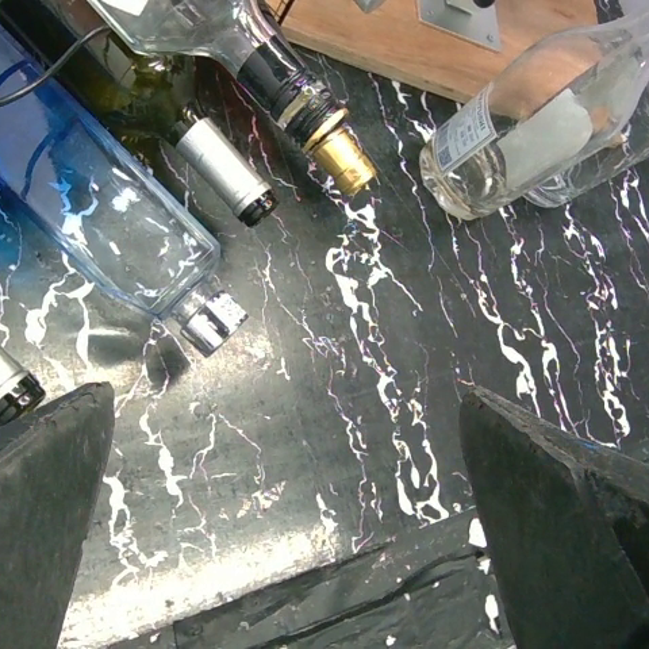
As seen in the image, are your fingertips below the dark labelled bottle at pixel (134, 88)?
yes
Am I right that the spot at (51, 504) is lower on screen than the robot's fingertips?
yes
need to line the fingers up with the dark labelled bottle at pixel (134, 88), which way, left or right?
left
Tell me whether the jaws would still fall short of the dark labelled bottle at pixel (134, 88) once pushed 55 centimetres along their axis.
no
